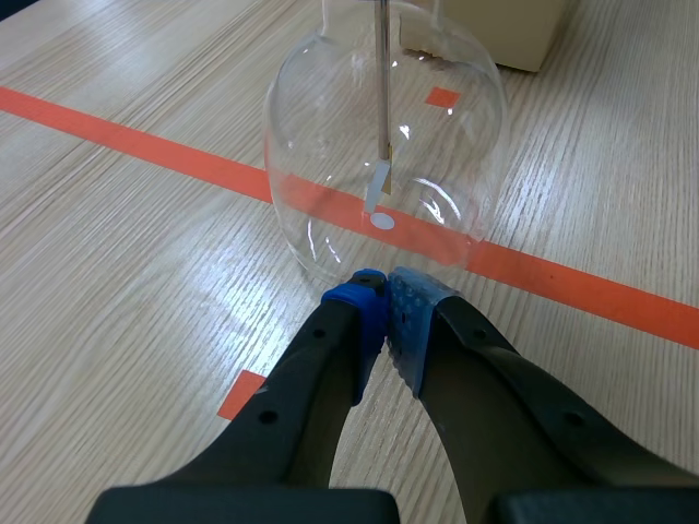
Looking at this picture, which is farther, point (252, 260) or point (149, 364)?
point (252, 260)

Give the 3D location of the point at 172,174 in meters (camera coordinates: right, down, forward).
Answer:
(-0.103, -0.055, 0.242)

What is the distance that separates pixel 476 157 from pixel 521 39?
0.306ft

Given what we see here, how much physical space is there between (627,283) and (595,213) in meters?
0.041

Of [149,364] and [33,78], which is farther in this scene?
[33,78]

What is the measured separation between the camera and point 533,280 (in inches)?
7.49

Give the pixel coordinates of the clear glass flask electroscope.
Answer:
(329, 164)

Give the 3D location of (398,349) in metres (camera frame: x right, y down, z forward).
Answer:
(0.014, 0.025, 0.137)

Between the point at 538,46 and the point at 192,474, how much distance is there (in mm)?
296

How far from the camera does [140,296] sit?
7.79 inches

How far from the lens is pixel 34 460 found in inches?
6.29

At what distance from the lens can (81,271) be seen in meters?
0.208

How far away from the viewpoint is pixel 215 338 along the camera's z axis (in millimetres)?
184

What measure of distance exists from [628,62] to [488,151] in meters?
0.130

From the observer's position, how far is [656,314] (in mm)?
177

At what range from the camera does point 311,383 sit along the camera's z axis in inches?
3.40

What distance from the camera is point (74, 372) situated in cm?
17.8

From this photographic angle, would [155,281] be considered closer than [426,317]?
No
